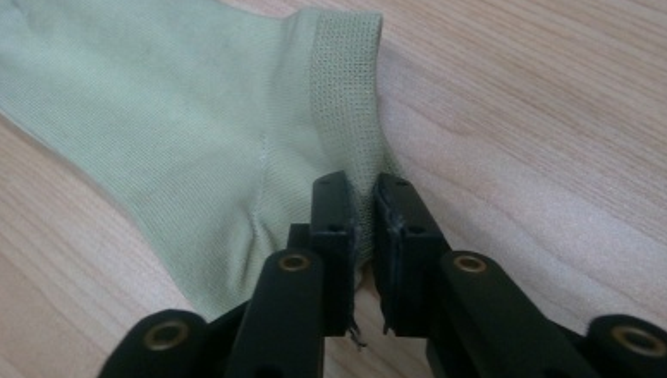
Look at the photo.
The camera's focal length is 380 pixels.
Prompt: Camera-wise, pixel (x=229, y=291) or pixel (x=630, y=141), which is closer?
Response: Pixel (x=229, y=291).

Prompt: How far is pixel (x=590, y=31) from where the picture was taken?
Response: 126 mm.

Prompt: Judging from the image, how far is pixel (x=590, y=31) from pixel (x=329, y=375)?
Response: 138 mm.

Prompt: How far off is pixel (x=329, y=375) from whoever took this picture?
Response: 105 mm.

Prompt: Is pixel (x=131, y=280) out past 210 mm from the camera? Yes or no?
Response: No.

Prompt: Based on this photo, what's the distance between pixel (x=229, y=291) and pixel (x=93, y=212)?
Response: 64 mm.

